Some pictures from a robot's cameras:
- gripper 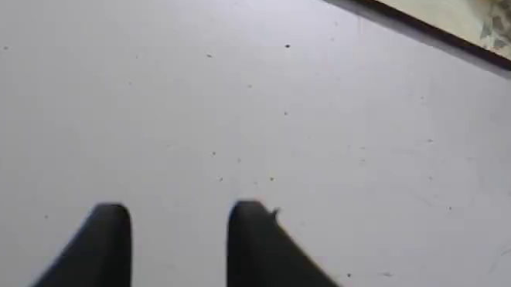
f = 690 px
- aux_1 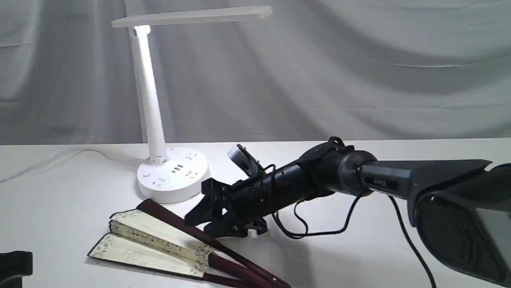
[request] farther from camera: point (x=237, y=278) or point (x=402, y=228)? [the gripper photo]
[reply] Point (x=402, y=228)
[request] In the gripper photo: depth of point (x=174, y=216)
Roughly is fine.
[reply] 27 centimetres
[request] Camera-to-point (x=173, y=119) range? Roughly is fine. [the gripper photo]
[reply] 28 centimetres
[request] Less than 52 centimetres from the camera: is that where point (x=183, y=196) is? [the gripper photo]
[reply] Yes
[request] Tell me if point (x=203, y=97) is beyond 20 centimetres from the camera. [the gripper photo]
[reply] Yes
